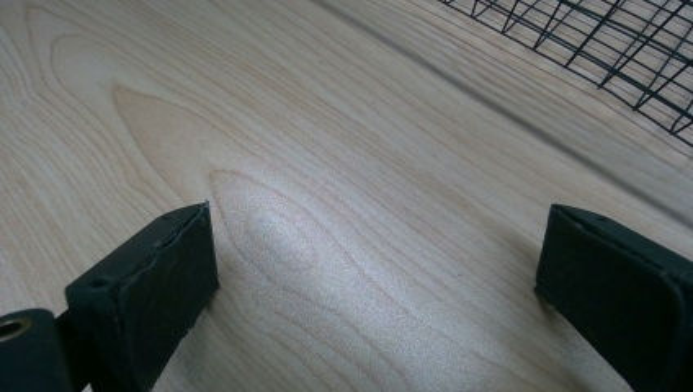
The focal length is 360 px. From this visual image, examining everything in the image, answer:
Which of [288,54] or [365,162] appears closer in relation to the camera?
[365,162]

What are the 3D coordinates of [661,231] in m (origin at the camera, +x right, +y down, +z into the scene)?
(0.093, 0.010, 0.104)

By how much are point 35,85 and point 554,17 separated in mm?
209

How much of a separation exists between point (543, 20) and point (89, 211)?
0.608 ft

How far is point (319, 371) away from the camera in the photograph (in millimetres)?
87

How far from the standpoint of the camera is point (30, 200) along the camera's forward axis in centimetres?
11.0

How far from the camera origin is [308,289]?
97 mm

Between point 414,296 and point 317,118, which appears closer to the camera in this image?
point 414,296

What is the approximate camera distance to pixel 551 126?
122mm

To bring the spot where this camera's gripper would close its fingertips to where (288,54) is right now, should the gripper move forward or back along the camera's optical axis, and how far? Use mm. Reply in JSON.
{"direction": "forward", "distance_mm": 27}

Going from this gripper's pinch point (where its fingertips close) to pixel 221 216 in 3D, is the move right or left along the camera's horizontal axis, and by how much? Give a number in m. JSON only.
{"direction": "left", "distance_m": 0.046}

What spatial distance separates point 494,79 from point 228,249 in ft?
0.366

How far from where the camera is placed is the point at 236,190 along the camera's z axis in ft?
0.364

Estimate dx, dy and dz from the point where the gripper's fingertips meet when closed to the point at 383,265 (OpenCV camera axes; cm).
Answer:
(0.2, 1.3, -1.3)

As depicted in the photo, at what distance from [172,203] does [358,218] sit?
5.7 cm

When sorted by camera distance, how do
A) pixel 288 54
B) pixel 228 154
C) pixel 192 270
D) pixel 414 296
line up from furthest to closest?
pixel 288 54
pixel 228 154
pixel 414 296
pixel 192 270

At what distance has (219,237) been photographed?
0.104 m

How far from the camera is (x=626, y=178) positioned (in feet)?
0.368

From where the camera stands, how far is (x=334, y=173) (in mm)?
114

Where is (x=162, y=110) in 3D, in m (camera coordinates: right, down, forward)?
(-0.065, -0.030, 0.126)

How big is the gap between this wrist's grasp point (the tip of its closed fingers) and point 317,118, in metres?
0.040

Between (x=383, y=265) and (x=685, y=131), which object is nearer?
(x=383, y=265)

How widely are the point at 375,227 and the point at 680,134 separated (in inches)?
4.34

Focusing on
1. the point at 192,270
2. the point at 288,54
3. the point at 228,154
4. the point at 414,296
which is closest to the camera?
the point at 192,270

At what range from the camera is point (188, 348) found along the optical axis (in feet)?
0.294

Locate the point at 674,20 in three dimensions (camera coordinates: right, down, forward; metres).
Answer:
(0.138, -0.074, 0.149)

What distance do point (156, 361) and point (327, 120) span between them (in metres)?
0.087
